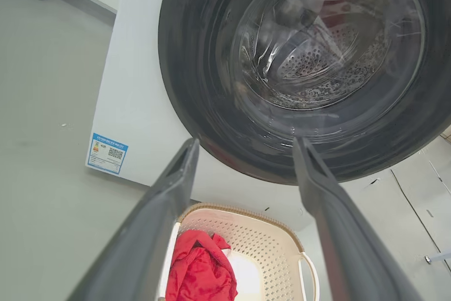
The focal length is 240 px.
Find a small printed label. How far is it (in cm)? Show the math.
Position in the image: (107, 152)
Opposite edges: (91, 148), (123, 159)
Span in pixels = sqrt((123 - 91)^2 + (159 - 148)^2) = 34 px
True span: about 6.9 cm
Depth = focal length * true span / span in pixels = 240 * 6.9 / 34 = 48.7 cm
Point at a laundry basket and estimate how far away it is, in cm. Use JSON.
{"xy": [261, 239], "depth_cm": 55.8}
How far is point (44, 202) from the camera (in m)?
0.455
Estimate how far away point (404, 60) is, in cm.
36.1
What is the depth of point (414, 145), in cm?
42.1
